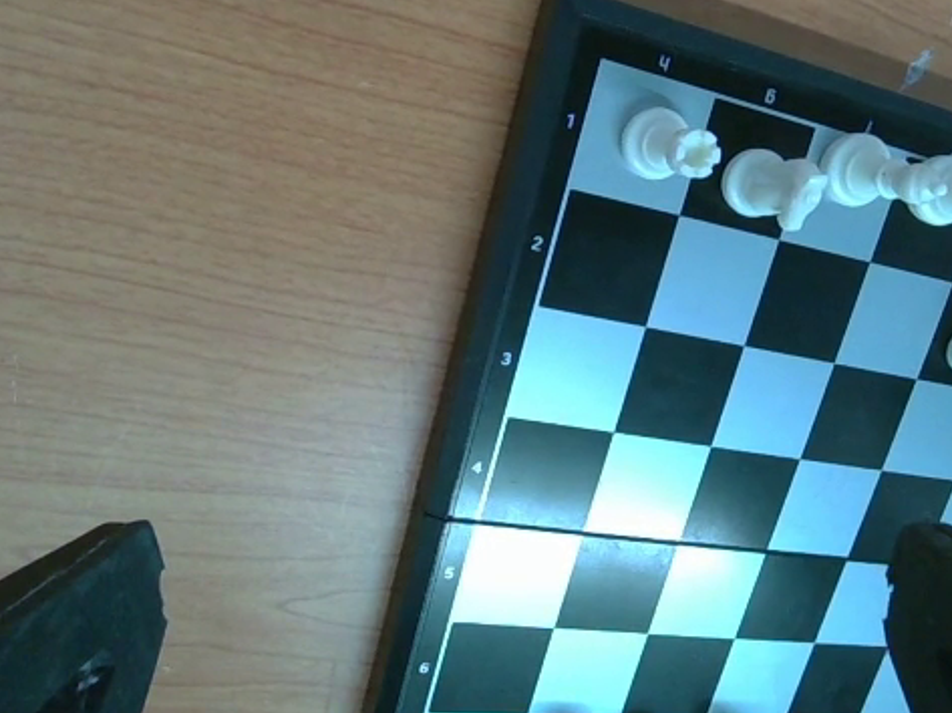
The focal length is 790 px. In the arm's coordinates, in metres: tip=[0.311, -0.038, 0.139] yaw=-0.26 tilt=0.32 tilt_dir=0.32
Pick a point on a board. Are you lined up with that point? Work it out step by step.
Board: at (689, 407)
Going straight down, the gripper lands at: (401, 301)
Error right in the picture: about 0.078 m
Error up in the picture: about -0.033 m
Picture right, in the arm's axes = (cos(yaw), sin(yaw)) = (cos(-0.26), sin(-0.26)) = (0.966, -0.257)
Picture up, in the arm's axes = (-sin(yaw), cos(yaw)) = (0.257, 0.966)
Move = error right * picture right + error up * picture up = 0.078 * (0.966, -0.257) + (-0.033) * (0.257, 0.966) = (0.067, -0.052) m
New position = tip + move = (0.311, -0.038) + (0.067, -0.052) = (0.378, -0.090) m
Distance to move = sqrt(0.067^2 + (-0.052)^2) = 0.085 m
Lined up (within 0.02 m)? 0.085 >= 0.02, so no
